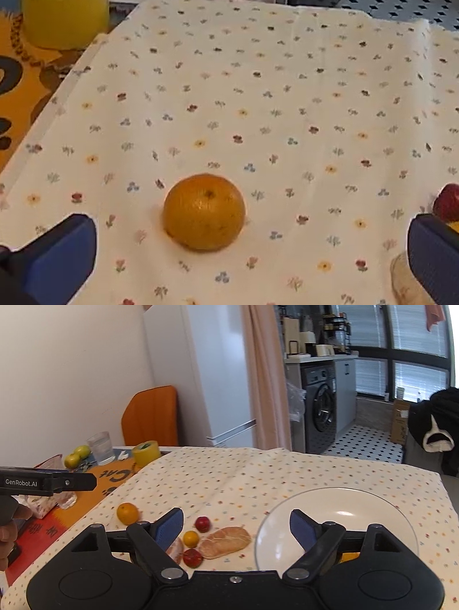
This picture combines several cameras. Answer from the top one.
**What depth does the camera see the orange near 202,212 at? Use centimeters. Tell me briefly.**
About 27.1 centimeters.

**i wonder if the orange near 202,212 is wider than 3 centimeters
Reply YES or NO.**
YES.

